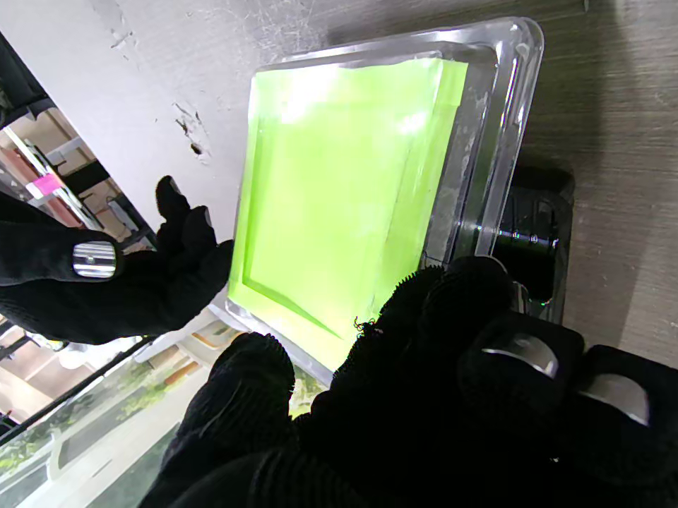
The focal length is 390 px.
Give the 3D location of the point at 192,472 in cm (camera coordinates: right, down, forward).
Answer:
(-3.2, 4.8, 8.5)

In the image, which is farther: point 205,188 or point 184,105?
point 205,188

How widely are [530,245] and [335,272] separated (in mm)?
83

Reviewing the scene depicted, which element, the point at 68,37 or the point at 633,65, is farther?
the point at 68,37

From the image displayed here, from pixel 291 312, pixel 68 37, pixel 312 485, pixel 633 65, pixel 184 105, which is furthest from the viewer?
pixel 68 37

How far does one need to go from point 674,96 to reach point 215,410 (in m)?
0.170

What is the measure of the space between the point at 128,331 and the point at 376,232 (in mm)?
144

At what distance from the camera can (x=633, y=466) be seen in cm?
6.8

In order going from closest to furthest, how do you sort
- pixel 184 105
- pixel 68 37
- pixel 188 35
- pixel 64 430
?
pixel 188 35, pixel 184 105, pixel 68 37, pixel 64 430

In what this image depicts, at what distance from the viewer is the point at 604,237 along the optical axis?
0.168 m

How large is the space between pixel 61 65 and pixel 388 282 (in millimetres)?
669

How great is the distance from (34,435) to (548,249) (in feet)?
3.948

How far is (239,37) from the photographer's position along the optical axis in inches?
10.39

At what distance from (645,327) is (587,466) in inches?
5.88

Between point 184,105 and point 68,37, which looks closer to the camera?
point 184,105

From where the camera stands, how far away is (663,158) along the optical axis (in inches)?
5.25

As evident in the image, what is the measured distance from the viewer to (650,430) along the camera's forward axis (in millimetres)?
69

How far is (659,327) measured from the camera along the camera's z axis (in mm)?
175

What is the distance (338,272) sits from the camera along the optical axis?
175mm

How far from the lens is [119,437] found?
758 millimetres

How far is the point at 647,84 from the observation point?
0.124 meters

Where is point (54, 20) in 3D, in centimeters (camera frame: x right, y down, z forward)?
(-33.8, -27.7, 48.6)

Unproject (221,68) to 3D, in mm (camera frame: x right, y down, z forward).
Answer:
(-87, -139, 300)
